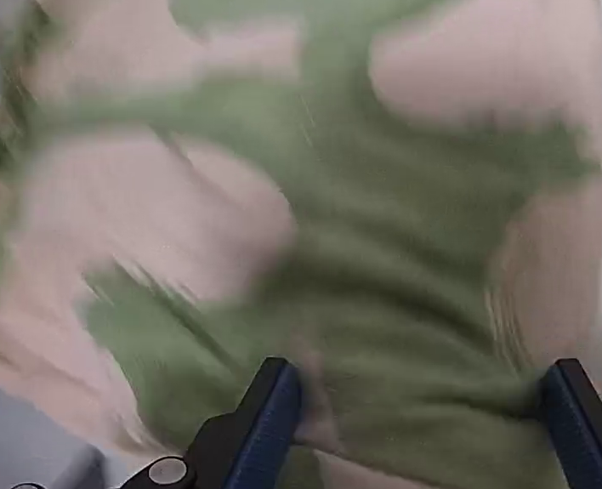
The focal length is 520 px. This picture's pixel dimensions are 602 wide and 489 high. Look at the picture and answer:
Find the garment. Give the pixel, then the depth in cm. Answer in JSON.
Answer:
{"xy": [291, 174], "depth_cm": 16.2}

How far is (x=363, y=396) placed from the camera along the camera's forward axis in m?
0.118

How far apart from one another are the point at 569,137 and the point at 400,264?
68 millimetres

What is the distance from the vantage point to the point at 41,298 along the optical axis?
175 millimetres

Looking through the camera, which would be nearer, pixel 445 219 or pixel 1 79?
pixel 445 219

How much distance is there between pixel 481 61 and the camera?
0.518 feet

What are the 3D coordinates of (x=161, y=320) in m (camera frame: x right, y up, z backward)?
(-0.043, -0.023, -0.156)

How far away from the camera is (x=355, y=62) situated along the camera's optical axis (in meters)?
0.177

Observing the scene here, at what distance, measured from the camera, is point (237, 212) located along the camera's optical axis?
161mm

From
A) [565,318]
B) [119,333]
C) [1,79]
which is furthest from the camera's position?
[1,79]

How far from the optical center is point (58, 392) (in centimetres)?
16.7

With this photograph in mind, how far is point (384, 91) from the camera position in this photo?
0.167 meters

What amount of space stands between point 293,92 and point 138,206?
6.6 centimetres

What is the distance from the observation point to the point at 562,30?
0.156 m

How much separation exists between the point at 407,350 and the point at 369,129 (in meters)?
0.073

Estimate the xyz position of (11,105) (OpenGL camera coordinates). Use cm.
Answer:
(-14.4, 6.4, -22.1)

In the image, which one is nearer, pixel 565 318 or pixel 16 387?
pixel 565 318

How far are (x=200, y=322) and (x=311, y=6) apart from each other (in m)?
0.132
